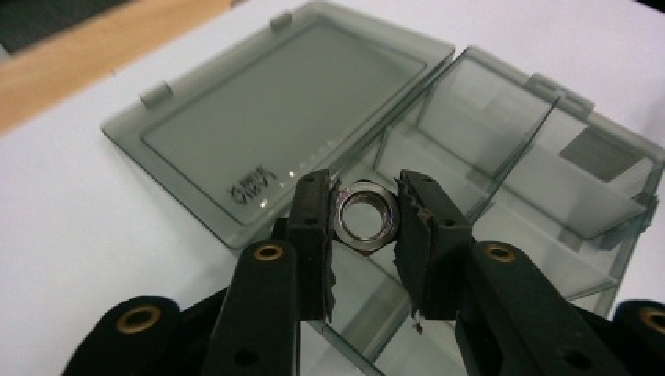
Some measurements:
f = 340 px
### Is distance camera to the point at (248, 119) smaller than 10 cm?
No.

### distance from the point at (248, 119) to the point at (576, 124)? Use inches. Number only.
8.3

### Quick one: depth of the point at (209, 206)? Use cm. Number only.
19.2

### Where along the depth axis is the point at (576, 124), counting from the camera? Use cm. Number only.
21.2

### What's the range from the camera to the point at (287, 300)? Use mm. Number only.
59

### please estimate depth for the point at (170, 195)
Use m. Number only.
0.201

